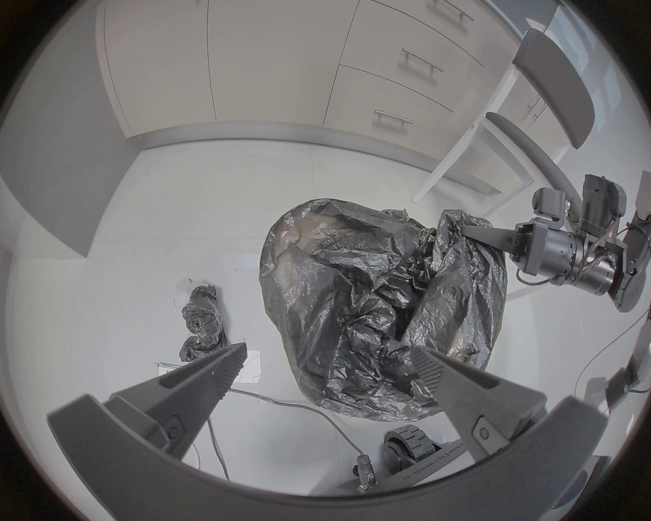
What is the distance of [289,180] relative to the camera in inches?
21.23

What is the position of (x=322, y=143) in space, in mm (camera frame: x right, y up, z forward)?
(-8, 490, 655)

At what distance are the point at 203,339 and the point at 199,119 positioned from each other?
68.0 centimetres

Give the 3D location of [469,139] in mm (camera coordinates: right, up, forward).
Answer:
(418, 351, 351)

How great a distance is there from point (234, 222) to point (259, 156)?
297mm

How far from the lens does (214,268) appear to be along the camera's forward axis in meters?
0.381

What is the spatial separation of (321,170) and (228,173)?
12.77 inches

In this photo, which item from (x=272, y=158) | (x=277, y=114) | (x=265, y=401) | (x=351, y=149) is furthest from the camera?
(x=351, y=149)

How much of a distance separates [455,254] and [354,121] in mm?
599

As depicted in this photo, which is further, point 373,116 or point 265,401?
point 373,116

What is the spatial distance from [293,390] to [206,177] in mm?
654

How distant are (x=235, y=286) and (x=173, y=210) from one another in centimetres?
31.8

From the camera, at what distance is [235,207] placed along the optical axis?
1.503 ft

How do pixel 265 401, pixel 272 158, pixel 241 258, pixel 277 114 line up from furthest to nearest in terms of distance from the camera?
1. pixel 272 158
2. pixel 277 114
3. pixel 241 258
4. pixel 265 401

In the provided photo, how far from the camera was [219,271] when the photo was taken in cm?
38.2

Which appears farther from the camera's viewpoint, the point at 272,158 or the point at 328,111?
the point at 272,158

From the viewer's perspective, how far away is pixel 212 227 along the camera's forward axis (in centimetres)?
41.9

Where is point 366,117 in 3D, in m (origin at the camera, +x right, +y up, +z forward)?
(0.146, 0.503, 0.503)

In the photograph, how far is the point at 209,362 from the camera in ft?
0.203

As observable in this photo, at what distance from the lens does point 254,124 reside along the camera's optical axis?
0.504 meters

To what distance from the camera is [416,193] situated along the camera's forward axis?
62.1cm

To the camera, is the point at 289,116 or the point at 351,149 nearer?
the point at 289,116

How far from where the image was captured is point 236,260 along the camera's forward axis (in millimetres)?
402
